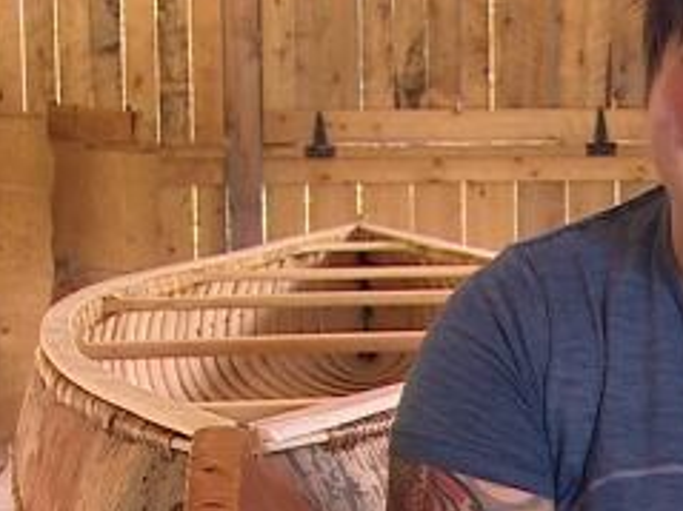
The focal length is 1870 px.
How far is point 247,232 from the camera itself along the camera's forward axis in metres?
8.88

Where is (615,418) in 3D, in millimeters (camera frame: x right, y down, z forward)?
(228, 135, 1546)

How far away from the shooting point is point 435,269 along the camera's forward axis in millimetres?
4804

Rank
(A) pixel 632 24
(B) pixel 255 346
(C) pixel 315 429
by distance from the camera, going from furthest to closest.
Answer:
(A) pixel 632 24 → (B) pixel 255 346 → (C) pixel 315 429

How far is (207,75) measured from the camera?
8.97 m

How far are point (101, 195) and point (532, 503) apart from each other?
643 cm

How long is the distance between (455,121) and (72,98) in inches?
70.2

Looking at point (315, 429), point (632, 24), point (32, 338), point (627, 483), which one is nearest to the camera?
point (627, 483)

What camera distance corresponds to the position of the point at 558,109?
8876mm

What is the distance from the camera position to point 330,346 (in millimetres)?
3604

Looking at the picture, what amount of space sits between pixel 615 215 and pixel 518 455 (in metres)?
0.29

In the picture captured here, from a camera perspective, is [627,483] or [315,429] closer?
[627,483]

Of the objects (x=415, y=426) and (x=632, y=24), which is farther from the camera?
(x=632, y=24)

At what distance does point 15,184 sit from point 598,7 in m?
3.21

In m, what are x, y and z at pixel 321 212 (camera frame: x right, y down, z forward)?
(-0.09, -0.20, 9.00)

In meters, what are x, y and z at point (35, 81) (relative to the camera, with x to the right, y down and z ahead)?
(-1.40, -0.80, 8.99)

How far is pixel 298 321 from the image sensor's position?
218 inches

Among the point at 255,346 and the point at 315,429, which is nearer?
the point at 315,429

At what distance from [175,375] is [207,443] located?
8.34 ft

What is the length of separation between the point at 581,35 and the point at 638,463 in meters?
7.49

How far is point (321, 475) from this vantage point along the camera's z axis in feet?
6.30

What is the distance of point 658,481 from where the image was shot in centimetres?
152

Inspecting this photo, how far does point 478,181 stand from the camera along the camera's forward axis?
896 centimetres
